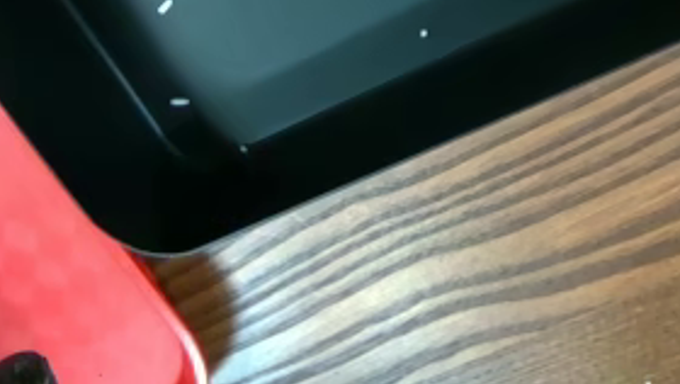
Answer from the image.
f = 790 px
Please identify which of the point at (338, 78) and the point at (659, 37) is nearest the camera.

the point at (659, 37)

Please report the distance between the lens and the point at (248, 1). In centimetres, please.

23.7 centimetres

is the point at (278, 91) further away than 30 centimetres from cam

no

